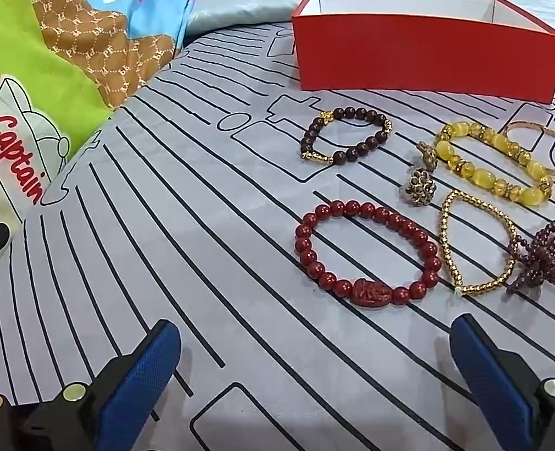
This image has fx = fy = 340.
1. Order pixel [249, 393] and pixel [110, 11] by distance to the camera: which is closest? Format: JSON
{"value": "pixel [249, 393]"}
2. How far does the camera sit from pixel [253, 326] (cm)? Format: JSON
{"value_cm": 13.8}
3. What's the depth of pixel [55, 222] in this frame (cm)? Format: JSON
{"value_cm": 20.9}
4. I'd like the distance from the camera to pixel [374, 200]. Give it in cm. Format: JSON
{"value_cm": 17.3}
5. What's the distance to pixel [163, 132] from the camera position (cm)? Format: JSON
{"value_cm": 25.7}
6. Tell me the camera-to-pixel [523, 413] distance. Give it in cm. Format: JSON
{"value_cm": 5.4}
